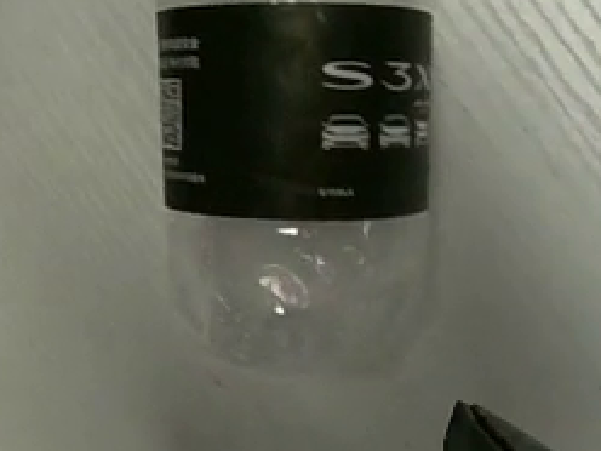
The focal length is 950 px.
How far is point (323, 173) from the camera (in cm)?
18.8
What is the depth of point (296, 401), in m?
0.27
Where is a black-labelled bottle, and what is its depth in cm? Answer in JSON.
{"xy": [296, 66], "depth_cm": 18.4}
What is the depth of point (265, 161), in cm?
18.9
